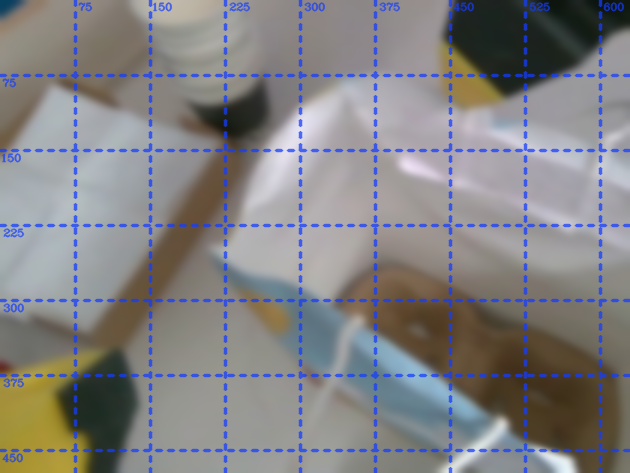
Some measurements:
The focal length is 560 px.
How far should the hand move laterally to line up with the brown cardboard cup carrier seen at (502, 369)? Right 8.4cm.
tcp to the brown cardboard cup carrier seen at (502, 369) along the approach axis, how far About 25.3cm.
